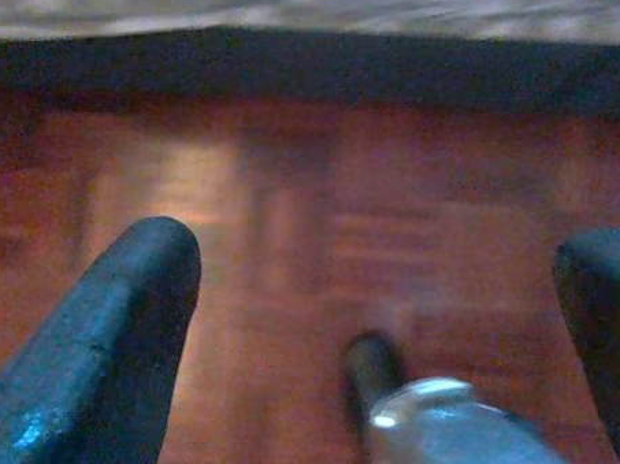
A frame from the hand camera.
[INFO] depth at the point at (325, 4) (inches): 15
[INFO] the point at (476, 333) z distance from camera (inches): 26
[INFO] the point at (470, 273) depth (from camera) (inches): 26
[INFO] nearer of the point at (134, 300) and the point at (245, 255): point at (134, 300)
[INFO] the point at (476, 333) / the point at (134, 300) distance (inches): 25
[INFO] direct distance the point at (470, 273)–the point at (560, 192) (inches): 6
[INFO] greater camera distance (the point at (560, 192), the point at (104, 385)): point at (560, 192)
